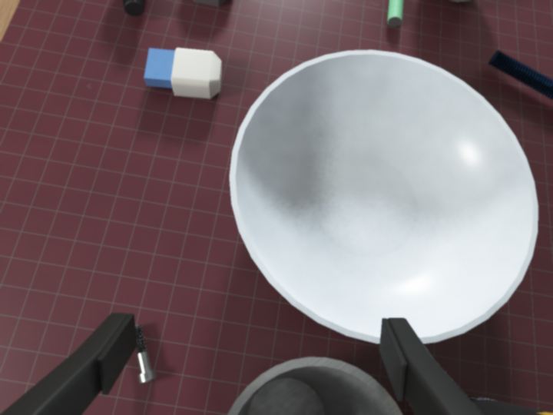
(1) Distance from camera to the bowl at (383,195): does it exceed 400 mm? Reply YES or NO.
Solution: NO
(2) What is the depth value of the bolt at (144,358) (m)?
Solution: roughly 0.215 m
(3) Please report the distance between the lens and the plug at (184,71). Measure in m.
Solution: roughly 0.260 m
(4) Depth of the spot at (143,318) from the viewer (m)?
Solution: roughly 0.228 m
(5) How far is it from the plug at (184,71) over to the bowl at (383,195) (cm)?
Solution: roughly 15.1 cm
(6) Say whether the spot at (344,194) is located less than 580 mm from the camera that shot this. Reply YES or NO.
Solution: YES
